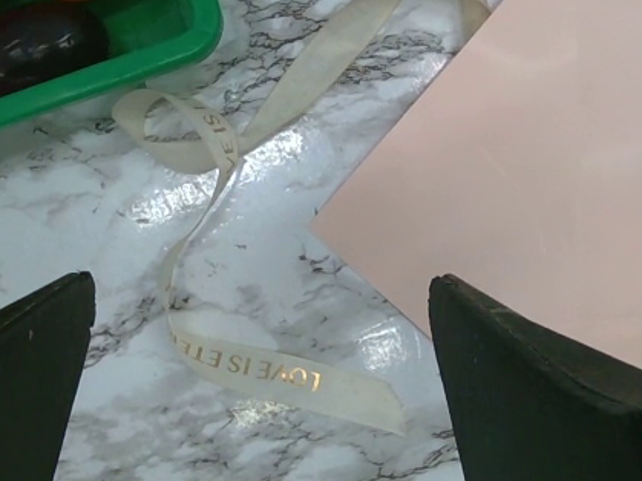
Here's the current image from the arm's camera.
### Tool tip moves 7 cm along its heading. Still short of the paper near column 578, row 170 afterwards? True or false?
True

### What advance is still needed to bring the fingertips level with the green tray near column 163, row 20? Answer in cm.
19.4

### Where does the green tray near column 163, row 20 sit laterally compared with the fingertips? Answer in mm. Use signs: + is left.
56

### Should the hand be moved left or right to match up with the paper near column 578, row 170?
right

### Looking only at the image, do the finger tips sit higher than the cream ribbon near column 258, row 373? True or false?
True

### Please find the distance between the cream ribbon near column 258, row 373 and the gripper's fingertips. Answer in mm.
180

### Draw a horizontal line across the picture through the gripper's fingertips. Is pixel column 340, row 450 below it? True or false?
True

